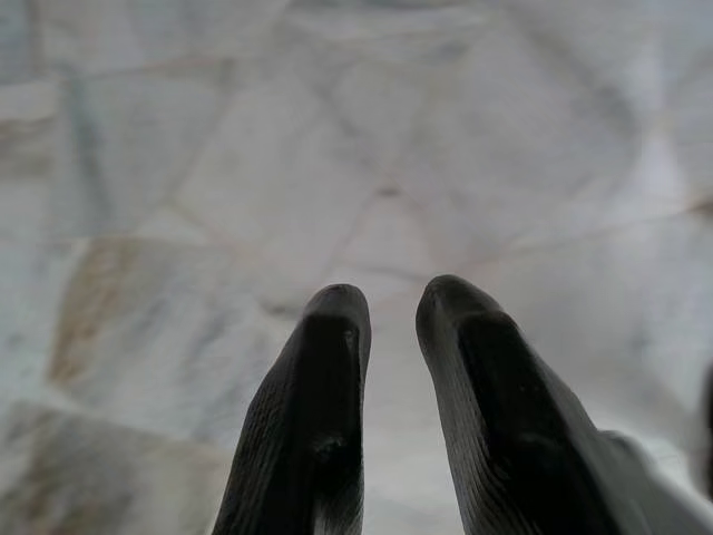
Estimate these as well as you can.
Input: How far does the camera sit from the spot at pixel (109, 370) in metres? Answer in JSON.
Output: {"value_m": 0.819}
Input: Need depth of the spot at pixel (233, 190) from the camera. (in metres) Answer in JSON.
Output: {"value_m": 0.819}
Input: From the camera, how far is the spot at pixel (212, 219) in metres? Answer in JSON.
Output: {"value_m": 0.818}
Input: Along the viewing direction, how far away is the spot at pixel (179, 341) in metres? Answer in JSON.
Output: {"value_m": 0.805}
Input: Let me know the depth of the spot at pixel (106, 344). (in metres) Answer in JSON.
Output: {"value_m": 0.822}
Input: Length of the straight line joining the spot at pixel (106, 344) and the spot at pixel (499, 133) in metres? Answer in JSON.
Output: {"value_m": 0.804}
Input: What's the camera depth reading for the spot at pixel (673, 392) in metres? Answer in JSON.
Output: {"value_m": 0.630}
